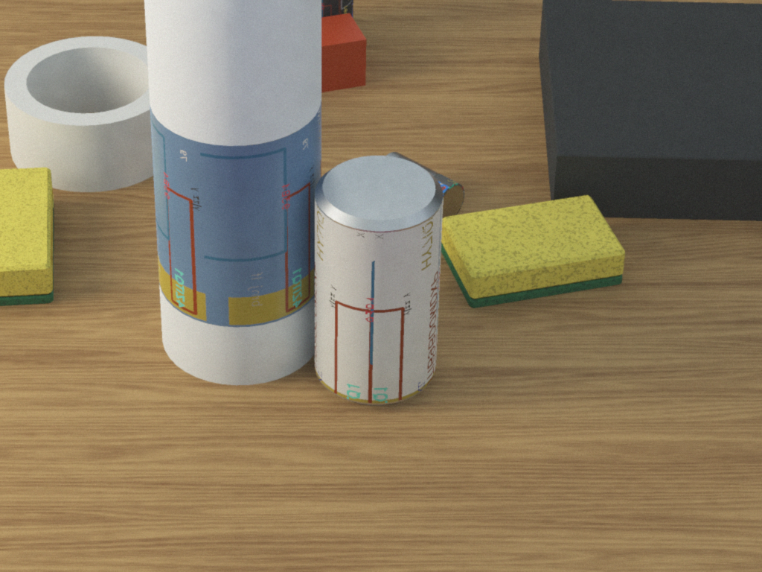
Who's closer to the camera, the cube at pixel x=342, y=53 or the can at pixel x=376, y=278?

the can

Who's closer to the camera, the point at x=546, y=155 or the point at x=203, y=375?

the point at x=203, y=375

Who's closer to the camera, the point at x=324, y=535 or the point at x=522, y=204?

the point at x=324, y=535

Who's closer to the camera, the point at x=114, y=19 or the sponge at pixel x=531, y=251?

the sponge at pixel x=531, y=251

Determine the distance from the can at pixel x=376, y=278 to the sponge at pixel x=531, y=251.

0.16m

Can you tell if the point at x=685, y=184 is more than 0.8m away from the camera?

yes

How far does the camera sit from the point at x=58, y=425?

1.17m

